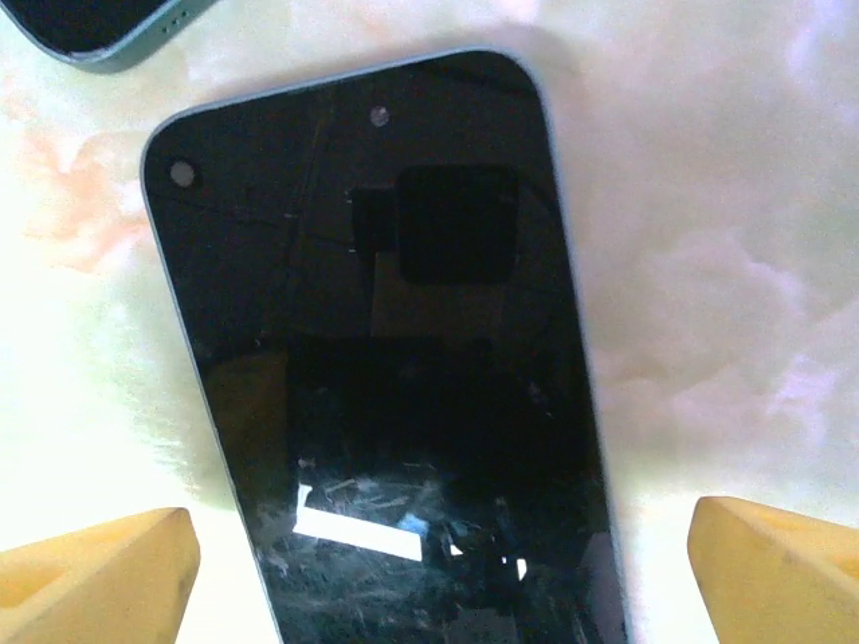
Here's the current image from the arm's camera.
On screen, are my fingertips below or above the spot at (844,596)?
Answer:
Above.
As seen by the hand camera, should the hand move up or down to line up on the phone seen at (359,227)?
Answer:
Up.
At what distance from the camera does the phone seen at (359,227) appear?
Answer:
9.4 centimetres.
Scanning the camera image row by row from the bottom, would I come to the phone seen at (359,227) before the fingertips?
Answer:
No.
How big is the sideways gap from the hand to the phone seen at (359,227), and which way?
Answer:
1.5 centimetres left.
